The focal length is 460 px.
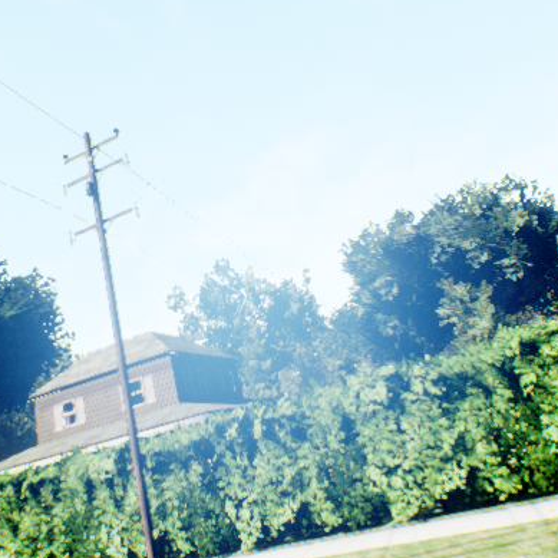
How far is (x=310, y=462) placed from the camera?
1102 centimetres

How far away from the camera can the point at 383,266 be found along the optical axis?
5610cm

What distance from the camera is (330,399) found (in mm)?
11139

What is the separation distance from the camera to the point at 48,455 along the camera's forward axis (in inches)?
947

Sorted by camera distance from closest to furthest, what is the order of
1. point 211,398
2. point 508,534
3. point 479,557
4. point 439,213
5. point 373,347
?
point 479,557
point 508,534
point 211,398
point 373,347
point 439,213

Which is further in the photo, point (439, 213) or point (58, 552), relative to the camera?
point (439, 213)

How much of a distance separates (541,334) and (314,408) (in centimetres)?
511

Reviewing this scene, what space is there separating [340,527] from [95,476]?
21.8 ft

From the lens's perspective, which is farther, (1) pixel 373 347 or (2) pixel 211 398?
(1) pixel 373 347

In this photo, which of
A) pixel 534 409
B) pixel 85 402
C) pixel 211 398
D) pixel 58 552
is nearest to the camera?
pixel 534 409

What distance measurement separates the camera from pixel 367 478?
35.7 ft

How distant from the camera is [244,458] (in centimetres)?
1162

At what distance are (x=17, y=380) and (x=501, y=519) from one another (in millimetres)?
51991

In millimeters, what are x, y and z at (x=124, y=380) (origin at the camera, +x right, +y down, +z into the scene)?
(-3916, 2552, 11252)

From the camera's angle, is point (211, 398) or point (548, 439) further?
point (211, 398)

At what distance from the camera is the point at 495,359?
1066 cm

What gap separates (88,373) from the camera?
92.2 feet

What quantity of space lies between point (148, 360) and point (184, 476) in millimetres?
15380

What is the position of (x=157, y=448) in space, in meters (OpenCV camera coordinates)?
(-3.18, 4.34, 11.71)

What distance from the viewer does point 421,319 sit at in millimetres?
58522

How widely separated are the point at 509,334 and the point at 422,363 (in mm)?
1901

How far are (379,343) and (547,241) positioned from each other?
93.4 ft

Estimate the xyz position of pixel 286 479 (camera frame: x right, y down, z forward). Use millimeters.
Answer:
(96, 4689, 11033)
